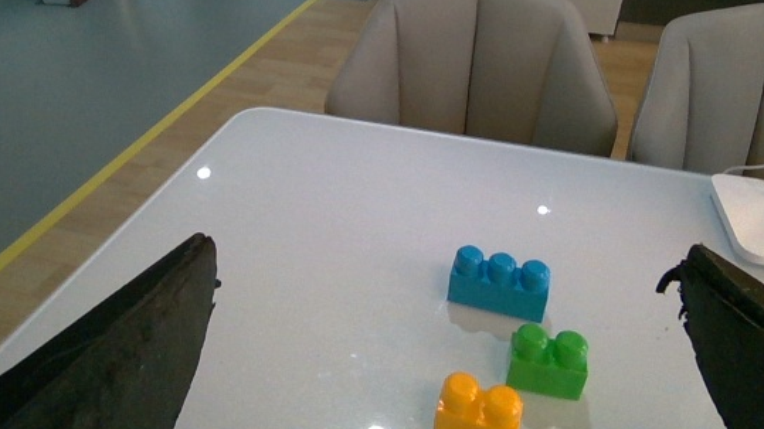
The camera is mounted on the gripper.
Prompt: find the forward offset of the green block seen at (546, 365) from the fingertips along the approach axis
A) 16.4 centimeters
B) 11.7 centimeters
C) 32.4 centimeters
D) 23.1 centimeters
Response: D

Prompt: In the wrist cam view, is the green block seen at (546, 365) up or down from where the gripper points, and by how much?
A) 32.5 centimeters down
B) 32.5 centimeters up
Response: A

Prompt: Where is the green block seen at (546, 365) left-right relative to the gripper fingers, and how far?
A) 11.9 centimeters to the left
B) 11.9 centimeters to the right
Response: B

